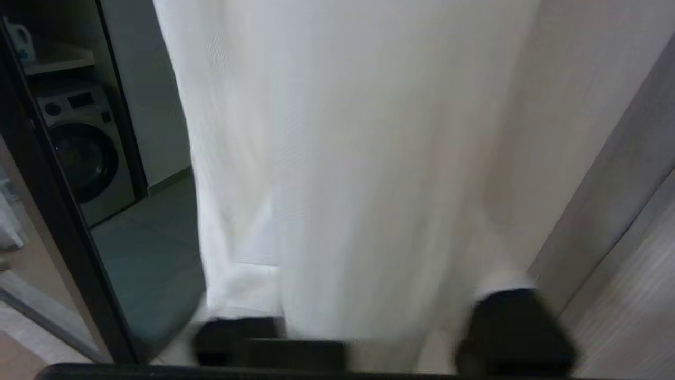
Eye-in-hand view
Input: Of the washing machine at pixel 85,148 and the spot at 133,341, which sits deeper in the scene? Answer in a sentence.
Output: Between the washing machine at pixel 85,148 and the spot at 133,341, the greater distance from the camera belongs to the washing machine at pixel 85,148.
